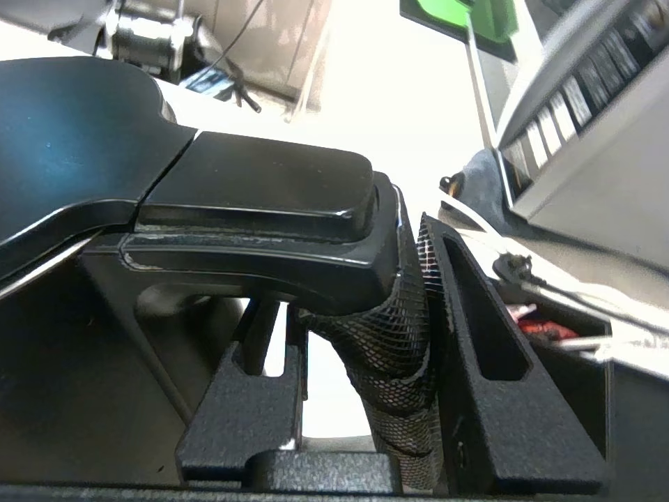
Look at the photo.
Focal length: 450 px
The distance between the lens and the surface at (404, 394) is 0.096 m.
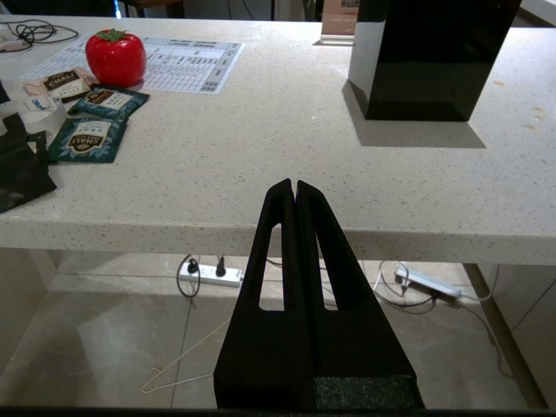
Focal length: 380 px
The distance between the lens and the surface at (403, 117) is 0.486 m.
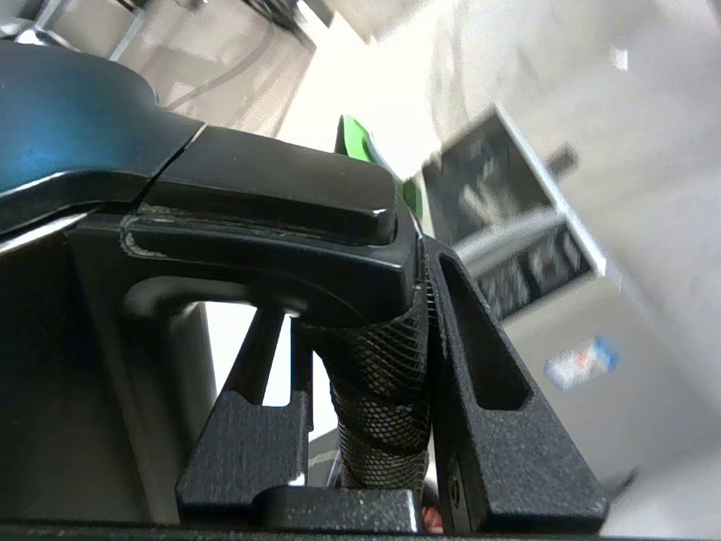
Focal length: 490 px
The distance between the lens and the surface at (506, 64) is 1.475 m.
